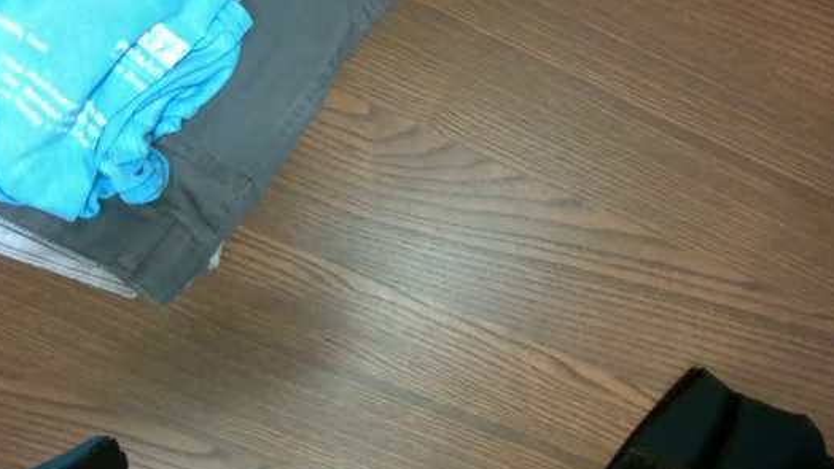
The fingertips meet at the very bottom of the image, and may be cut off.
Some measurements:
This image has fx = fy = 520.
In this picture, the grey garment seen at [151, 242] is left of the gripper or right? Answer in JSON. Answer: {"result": "left"}
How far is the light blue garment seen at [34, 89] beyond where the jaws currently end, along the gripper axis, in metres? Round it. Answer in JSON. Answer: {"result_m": 0.22}
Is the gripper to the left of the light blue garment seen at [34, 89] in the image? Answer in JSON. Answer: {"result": false}
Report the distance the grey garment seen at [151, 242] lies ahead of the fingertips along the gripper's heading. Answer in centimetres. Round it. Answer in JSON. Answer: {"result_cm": 21}
